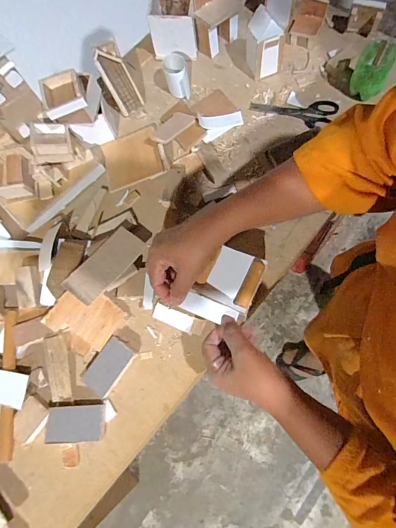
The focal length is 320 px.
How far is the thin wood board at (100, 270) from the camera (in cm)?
47.7
